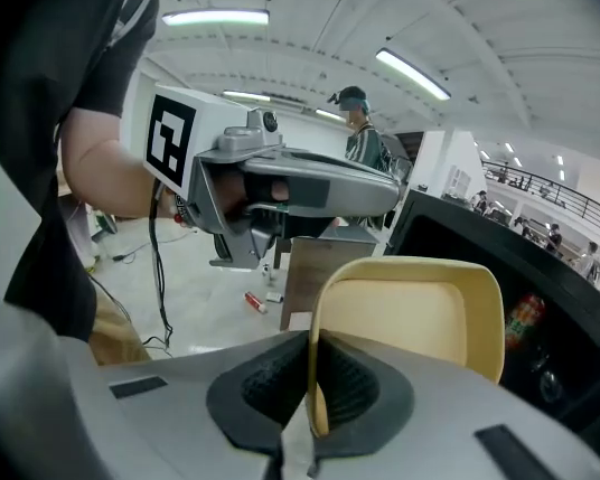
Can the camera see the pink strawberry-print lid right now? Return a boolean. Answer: False
Find any container. Give the pixel, then the depth in m. Answer: (418, 318), 0.12 meters
